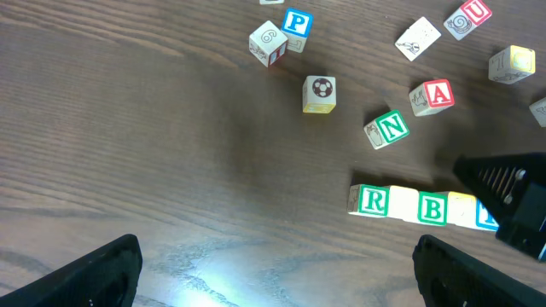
If a waterline drawn on the image rose steadily from its bottom edge, which of the pale yellow-faced cube at (319, 85) or the blue-lettered cube at (299, 20) would it reach first?
the pale yellow-faced cube
Would pushing the pale yellow-faced cube at (319, 85) toward the gripper mean moving it leftward in the camera's view?
yes
